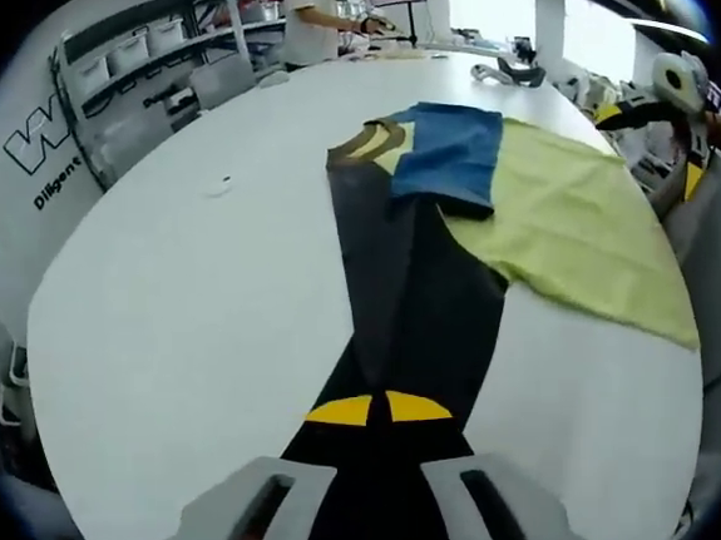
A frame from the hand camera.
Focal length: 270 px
Point (489, 188) closer than 96 millimeters to the lens? True or false?
Answer: false
Point (302, 367) closer than 300 millimeters to the lens? True or false?
Answer: true
Point (194, 287) closer than 100 millimeters to the lens? True or false?
Answer: false
Point (307, 199) closer than 100 millimeters to the lens? True or false?
Answer: false
